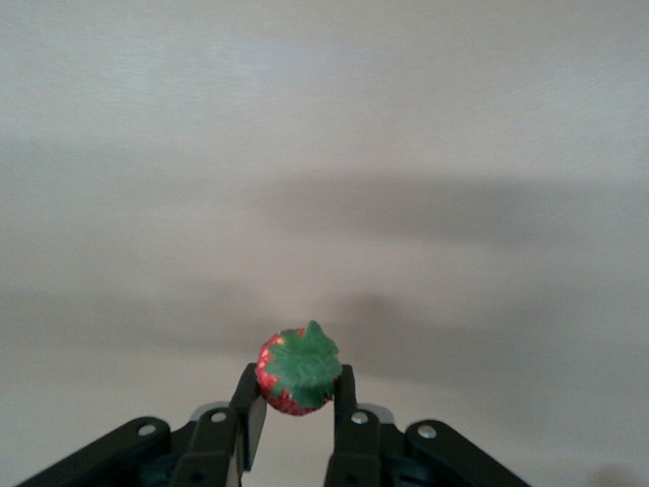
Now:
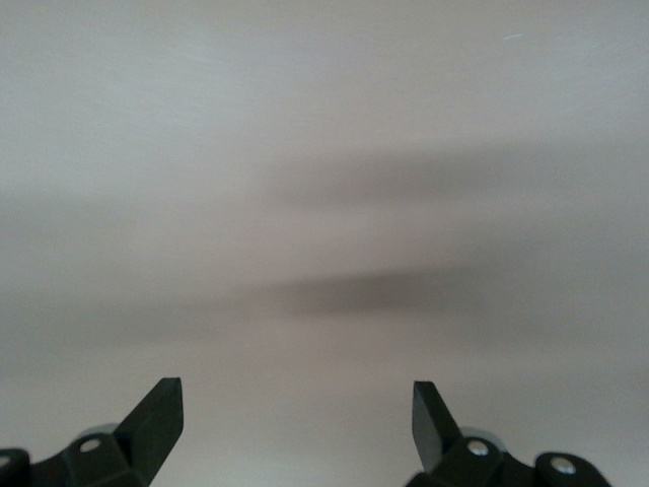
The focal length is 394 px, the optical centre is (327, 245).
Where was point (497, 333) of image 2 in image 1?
[384, 389]
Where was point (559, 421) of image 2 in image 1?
out of view
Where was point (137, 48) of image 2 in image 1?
out of view
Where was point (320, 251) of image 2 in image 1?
[157, 244]
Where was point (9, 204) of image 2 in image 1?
out of view
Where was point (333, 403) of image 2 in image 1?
hidden
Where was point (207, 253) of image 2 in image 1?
[10, 224]
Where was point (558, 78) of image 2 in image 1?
[492, 54]
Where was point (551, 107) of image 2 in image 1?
[479, 92]
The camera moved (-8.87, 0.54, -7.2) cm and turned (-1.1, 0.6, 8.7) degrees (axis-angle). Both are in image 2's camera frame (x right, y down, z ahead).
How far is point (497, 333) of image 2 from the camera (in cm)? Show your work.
Same point in image 1: (384, 389)
Lens distortion: small
Corrected for the turn = (384, 389) rotated by (1.1, -0.6, -8.7) degrees = (400, 370)
Shift in x = 400 - 497 = -97 px
Pixels from centre = 400 - 327 = 73 px
Depth = (focal length × move right - pixels from centre × move ahead) / shift = (394 × (-8.87) - 73 × (-7.2)) / (-97) = (-3494.78 - (-525.6)) / (-97) = -2969.18 / (-97) = 30.6 cm
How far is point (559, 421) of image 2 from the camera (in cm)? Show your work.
Same point in image 1: out of view, so can't triangulate
Estimated depth ≈ 32.6 cm
